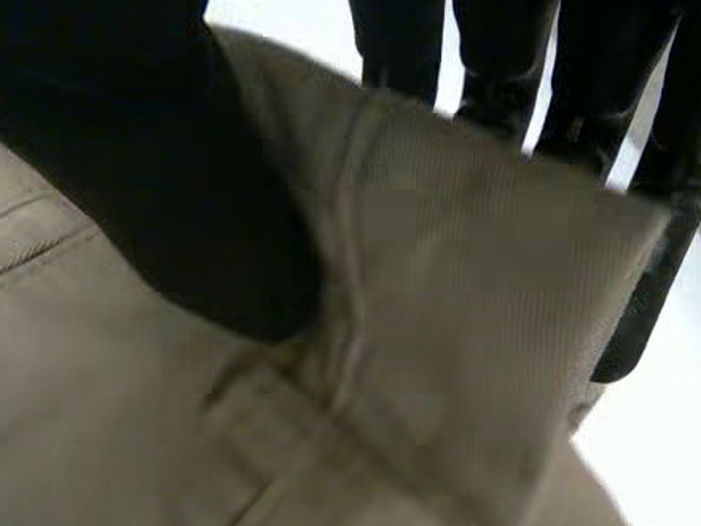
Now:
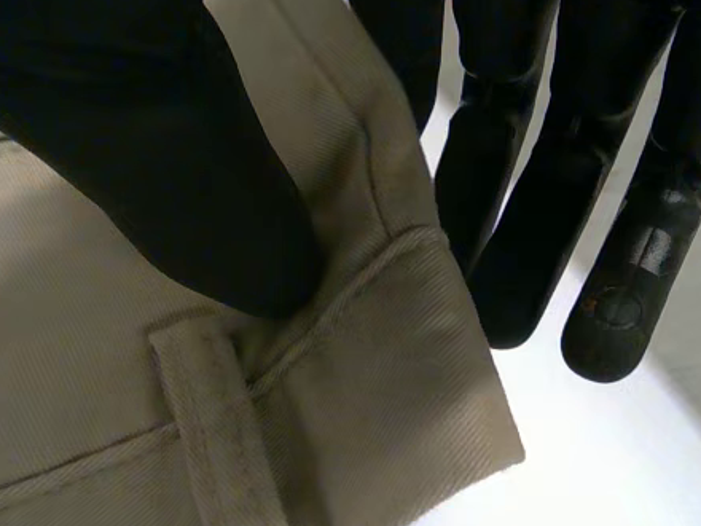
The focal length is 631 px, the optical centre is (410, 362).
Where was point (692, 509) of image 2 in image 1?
out of view
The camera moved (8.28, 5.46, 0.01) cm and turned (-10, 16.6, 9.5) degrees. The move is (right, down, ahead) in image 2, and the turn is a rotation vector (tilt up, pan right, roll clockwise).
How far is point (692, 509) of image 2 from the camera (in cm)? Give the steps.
Same point in image 1: out of view, so can't triangulate
Estimated depth ~ 48.3 cm
